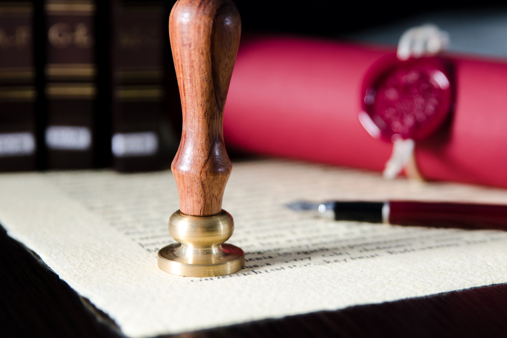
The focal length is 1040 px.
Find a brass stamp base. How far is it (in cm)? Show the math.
Location: (201, 246)
Opposite edges: (159, 250), (239, 248)
Apparent span = √((239 - 159)² + (250 - 248)²) = 80 px
Actual span ≈ 2.3 cm
Distance from the camera = focal length · actual span / apparent span = 1040 · 2.3 / 80 = 29.9 cm
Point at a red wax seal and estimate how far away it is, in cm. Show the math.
Location: (405, 98)
Opposite edges: (361, 121), (447, 75)
Apparent span = √((447 - 361)² + (121 - 75)²) = 98 px
Actual span ≈ 3.8 cm
Distance from the camera = focal length · actual span / apparent span = 1040 · 3.8 / 98 = 40.3 cm
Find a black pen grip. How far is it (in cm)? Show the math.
Location: (358, 211)
Opposite edges: (332, 210), (381, 212)
Apparent span = √((381 - 332)² + (212 - 210)²) = 49 px
Actual span ≈ 1.6 cm
Distance from the camera = focal length · actual span / apparent span = 1040 · 1.6 / 49 = 34.0 cm
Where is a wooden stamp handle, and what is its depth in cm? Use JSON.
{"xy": [203, 96], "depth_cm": 28.5}
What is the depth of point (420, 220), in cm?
34.7
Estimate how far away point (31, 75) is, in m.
0.42
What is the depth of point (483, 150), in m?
0.39
